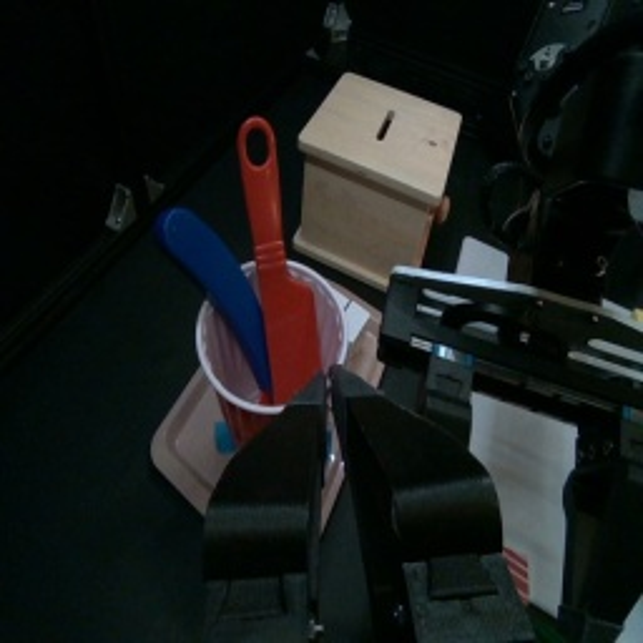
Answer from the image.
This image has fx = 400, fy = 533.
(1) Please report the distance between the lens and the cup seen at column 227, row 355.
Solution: Approximately 29.7 centimeters.
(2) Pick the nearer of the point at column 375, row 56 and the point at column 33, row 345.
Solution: The point at column 33, row 345.
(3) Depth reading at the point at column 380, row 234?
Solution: Approximately 42.3 centimeters.
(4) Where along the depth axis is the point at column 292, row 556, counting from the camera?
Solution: Approximately 6.9 centimeters.
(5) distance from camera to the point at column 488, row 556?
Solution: Approximately 7.0 centimeters.
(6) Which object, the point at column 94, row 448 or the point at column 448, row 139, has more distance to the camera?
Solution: The point at column 448, row 139.
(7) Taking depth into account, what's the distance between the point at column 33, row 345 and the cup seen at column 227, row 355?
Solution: Approximately 21.3 centimeters.
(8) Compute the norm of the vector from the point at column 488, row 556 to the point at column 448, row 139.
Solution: Approximately 41.8 centimeters.
